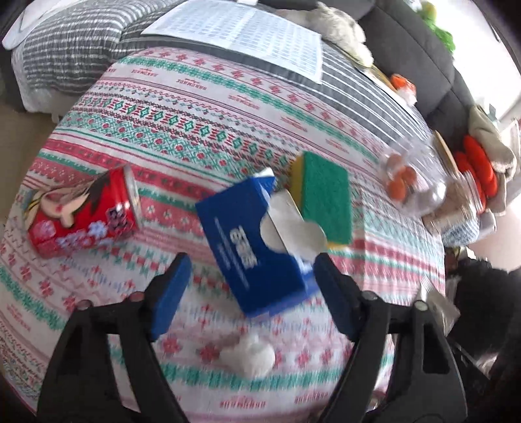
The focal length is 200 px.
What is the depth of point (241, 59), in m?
0.234
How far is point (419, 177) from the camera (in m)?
0.225
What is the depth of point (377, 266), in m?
0.198
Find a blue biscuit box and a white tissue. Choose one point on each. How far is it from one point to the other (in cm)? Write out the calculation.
Blue biscuit box: at (268, 281), depth ≈ 12.4 cm
White tissue: at (252, 359), depth ≈ 10.6 cm
Offset in the image plane ≈ 5.6 cm
Depth offset = 12.4 − 10.6 = 1.8 cm
Straight-line distance = √(offset in the image plane² + depth offset²) = √(5.6² + 1.8²) = 5.9 cm
